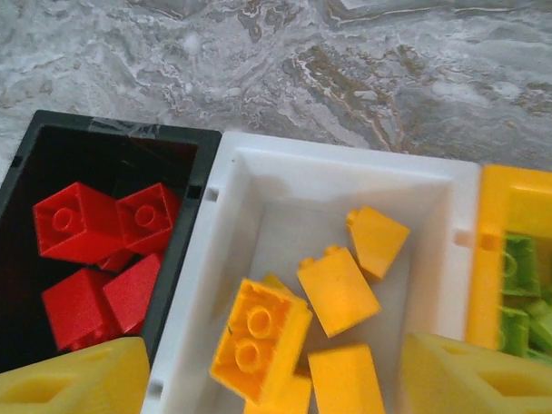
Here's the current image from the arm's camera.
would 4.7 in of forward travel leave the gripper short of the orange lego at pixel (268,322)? Nope
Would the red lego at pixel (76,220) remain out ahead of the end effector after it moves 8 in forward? Nope
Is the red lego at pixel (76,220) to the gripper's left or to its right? Left
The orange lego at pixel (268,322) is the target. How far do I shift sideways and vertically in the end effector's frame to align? Left 0.1 in / down 1.7 in
